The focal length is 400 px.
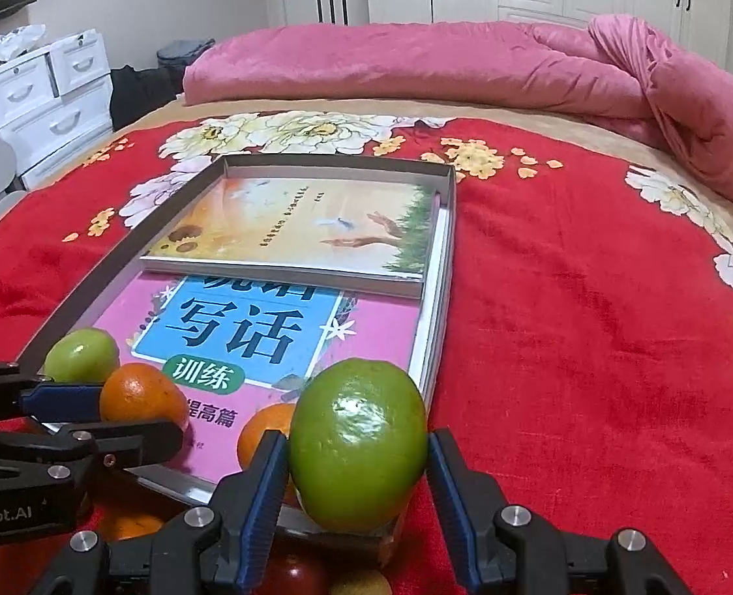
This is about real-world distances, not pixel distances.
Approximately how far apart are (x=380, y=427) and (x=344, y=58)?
71.5 centimetres

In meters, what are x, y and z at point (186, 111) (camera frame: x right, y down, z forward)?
(-0.362, -0.391, 0.700)

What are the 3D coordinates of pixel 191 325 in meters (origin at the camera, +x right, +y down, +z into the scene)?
(-0.105, 0.015, 0.224)

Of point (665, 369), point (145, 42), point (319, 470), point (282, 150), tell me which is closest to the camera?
point (319, 470)

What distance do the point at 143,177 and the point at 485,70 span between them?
1.782ft

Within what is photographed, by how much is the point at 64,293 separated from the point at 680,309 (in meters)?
0.47

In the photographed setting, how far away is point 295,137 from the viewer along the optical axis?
1.497 feet

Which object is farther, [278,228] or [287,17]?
[287,17]

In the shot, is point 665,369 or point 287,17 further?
point 287,17

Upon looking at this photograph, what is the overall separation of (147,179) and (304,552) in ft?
1.37

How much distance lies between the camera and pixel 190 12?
6.185ft

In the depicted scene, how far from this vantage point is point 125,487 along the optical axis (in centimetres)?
14.7

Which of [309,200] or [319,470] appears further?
[309,200]

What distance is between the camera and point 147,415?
0.464 feet

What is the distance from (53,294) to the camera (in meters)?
0.27

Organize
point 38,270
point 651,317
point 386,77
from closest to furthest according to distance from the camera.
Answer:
point 651,317 < point 38,270 < point 386,77

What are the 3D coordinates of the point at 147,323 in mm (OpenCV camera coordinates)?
(-139, 14, 227)

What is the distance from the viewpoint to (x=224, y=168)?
1.203 ft

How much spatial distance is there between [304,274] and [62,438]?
170 millimetres

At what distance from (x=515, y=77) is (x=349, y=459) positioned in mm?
674

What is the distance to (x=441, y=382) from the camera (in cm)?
18.8

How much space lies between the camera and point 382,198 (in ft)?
1.05

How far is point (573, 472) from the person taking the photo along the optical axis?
0.14 meters
